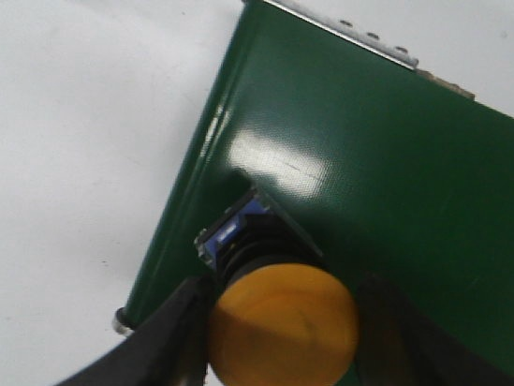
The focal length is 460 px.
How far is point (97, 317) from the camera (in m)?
0.27
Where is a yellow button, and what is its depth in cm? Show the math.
Position in the image: (283, 336)
Edges: (209, 334), (358, 334)
Size in the image = 358 - 209 = 149 px
Actual size: about 3.7 cm
Depth = focal length * actual size / size in the image = 460 * 3.7 / 149 = 11.4 cm
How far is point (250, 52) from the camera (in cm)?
19.1
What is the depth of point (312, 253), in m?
0.15
